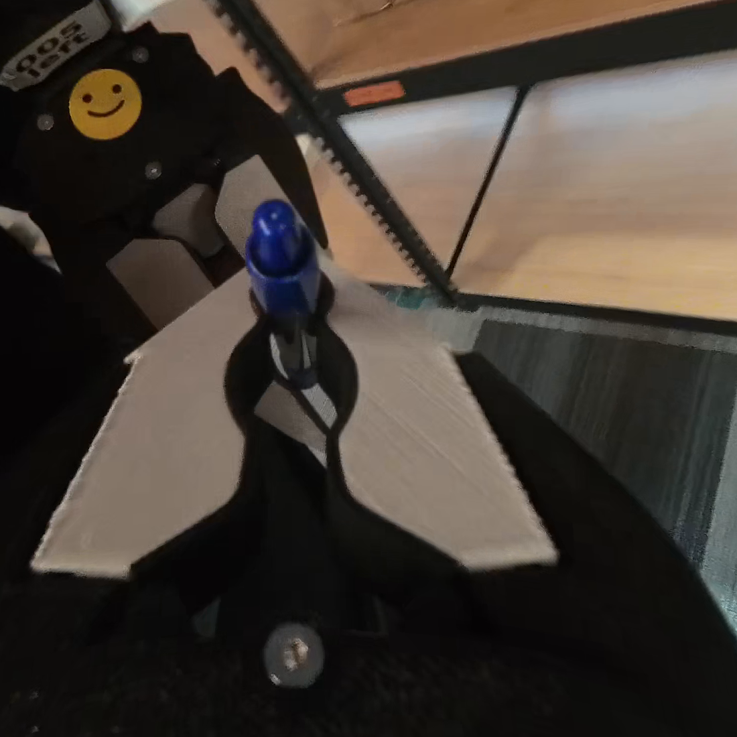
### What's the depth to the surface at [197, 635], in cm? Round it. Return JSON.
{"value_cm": 6}

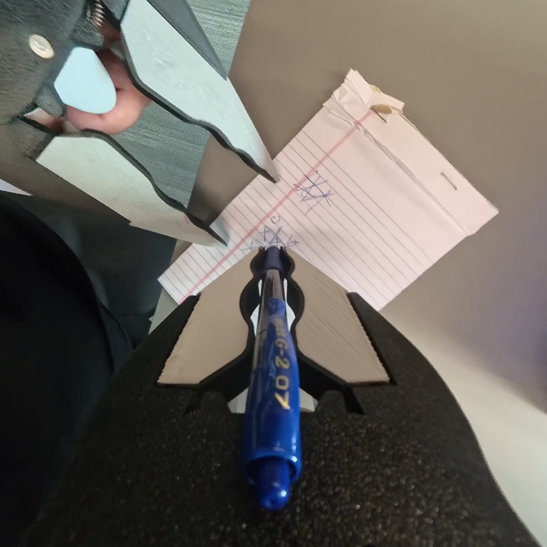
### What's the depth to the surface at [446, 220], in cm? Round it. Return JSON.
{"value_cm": 15}

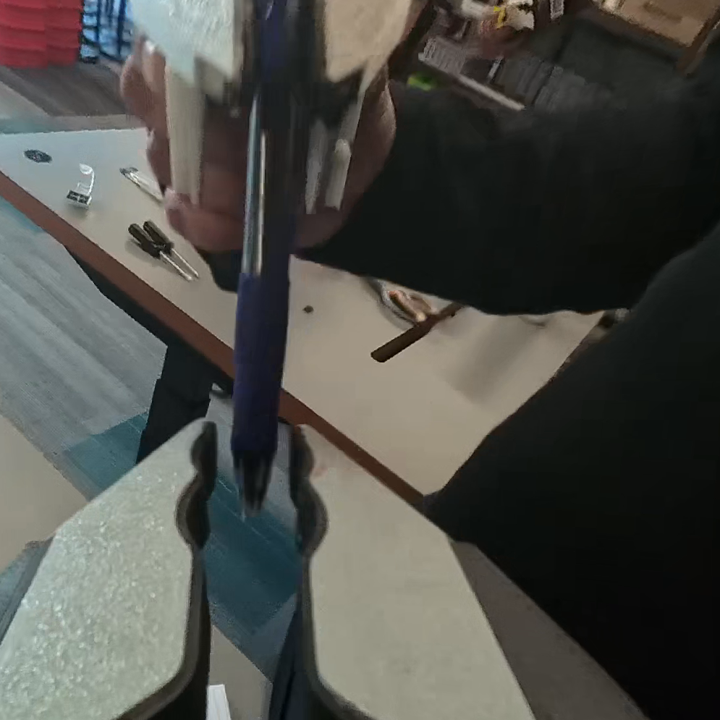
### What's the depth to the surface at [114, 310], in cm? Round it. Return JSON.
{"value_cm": 193}

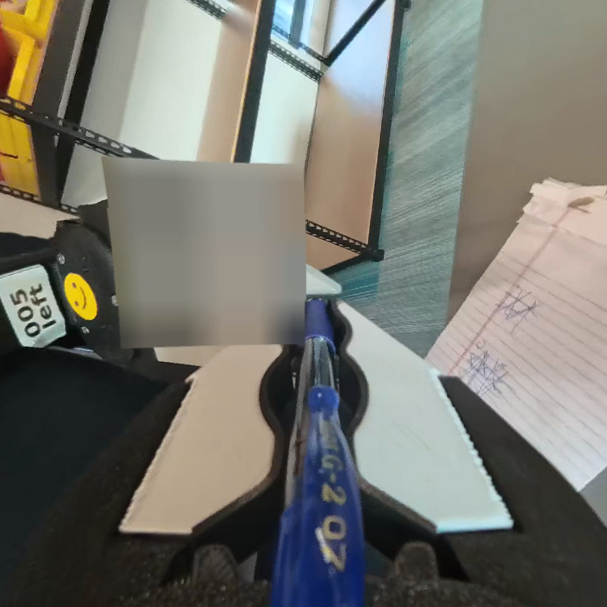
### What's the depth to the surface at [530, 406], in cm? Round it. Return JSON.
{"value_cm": 21}

